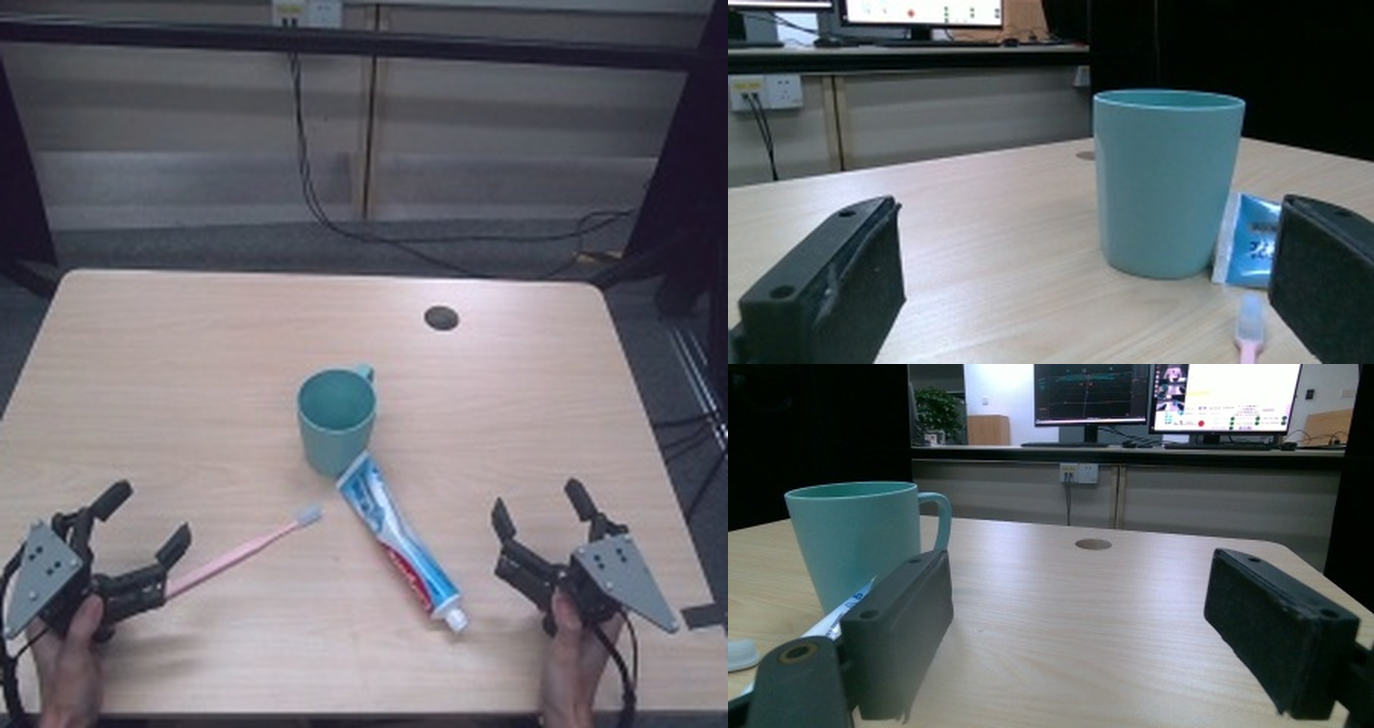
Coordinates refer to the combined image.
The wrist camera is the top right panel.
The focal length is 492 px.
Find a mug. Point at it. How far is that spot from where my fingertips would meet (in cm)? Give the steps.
Where the fingertips would meet: pixel (1079, 224), depth ≈ 11.4 cm
Mug: pixel (1167, 182), depth ≈ 26.0 cm
Ahead = object depth - fingertip depth = 26.0 - 11.4 = 14.6 cm
Right of the fingertips ≈ 5.9 cm
Down from the fingertips ≈ -1.3 cm
Total distance = sqrt(ahead^2 + right^2 + down^2) = sqrt(14.6^2 + 5.9^2 + (-1.3)^2) = 15.8 cm
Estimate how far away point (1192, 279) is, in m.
0.286
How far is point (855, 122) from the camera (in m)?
1.419
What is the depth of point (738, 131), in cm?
123.8
